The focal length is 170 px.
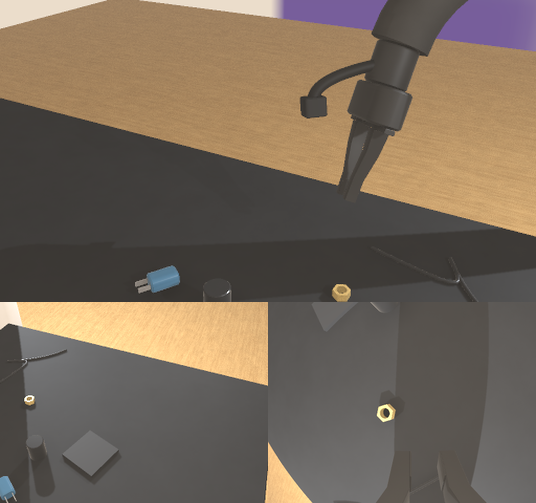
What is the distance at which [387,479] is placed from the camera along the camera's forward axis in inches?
8.73

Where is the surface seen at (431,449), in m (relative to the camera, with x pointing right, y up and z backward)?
(0.036, -0.057, -0.202)

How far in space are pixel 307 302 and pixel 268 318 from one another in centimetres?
16.4

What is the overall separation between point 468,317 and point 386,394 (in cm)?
14.1

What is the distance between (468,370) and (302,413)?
0.877 feet

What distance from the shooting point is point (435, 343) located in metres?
0.196

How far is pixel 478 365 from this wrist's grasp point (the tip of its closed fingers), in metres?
0.133

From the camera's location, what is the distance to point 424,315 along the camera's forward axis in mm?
198

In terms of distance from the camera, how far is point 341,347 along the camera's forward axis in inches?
9.33

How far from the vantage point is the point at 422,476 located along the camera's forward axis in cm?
20.7

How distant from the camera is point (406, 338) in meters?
0.207

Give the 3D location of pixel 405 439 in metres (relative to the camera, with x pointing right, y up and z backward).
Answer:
(0.004, -0.046, -0.212)

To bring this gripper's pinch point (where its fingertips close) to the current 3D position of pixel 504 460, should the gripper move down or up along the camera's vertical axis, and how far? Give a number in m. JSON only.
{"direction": "down", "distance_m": 0.035}

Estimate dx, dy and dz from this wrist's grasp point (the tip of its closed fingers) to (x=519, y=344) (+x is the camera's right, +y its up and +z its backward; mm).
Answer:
(125, 105, -61)

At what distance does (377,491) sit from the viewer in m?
0.228

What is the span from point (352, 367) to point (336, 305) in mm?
111

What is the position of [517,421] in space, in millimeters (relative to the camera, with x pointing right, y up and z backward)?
(135, -23, -170)

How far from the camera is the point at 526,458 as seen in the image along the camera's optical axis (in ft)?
0.545

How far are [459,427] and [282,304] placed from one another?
446mm

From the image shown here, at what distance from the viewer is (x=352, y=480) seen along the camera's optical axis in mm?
240

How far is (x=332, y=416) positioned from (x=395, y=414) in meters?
0.101
